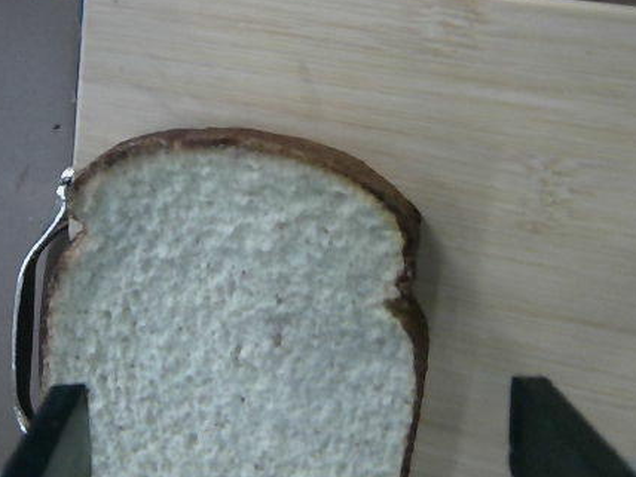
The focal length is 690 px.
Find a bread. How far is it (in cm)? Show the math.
Position in the image: (232, 309)
Edges: (43, 315), (422, 315)
Size in the image = 422 - 43 = 379 px
Real size ≈ 10.0 cm
Depth = focal length × real size / size in the image = 690 × 10.0 / 379 = 18.2 cm
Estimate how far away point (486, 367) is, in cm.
17.4
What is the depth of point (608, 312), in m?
0.163
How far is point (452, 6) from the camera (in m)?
0.161
